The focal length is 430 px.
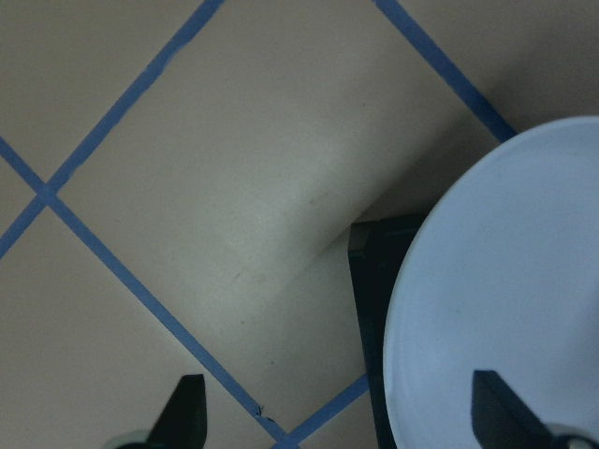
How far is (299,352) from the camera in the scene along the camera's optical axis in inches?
10.48

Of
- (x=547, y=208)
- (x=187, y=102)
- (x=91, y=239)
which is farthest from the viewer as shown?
(x=91, y=239)

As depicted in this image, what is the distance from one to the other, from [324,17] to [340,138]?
66mm

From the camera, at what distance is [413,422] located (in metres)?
0.217

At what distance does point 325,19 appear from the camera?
236 mm

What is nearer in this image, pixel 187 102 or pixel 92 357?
pixel 187 102

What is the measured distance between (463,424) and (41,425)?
27.3 centimetres

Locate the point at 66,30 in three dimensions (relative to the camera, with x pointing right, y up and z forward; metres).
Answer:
(-0.136, 0.112, 0.249)

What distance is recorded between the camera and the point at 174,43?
0.246 meters

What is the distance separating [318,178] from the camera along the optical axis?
0.809 feet

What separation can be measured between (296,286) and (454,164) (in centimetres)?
11.4

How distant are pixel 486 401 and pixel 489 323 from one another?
109 mm

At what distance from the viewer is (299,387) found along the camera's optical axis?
271mm

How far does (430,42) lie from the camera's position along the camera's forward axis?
0.232m

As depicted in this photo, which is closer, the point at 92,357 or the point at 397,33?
the point at 397,33

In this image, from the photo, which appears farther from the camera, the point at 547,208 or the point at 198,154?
the point at 198,154

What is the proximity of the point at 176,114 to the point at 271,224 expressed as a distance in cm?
8.3

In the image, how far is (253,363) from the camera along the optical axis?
271mm

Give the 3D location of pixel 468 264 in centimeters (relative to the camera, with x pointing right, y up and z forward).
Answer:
(8.7, -2.1, 22.8)

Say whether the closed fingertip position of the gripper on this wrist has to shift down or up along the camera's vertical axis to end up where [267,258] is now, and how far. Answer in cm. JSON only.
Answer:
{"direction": "up", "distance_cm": 3.8}

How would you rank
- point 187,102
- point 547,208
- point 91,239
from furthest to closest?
point 91,239 > point 187,102 > point 547,208

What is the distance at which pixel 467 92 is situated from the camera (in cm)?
23.4

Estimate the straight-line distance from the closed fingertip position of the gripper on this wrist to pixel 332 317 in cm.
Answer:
10.3

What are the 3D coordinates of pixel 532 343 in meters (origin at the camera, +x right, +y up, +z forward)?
(0.124, -0.065, 0.234)

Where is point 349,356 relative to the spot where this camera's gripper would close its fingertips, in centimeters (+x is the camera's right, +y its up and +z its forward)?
(1.7, -2.4, 10.8)

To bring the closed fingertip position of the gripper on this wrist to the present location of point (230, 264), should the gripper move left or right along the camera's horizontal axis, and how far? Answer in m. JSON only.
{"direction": "left", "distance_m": 0.056}
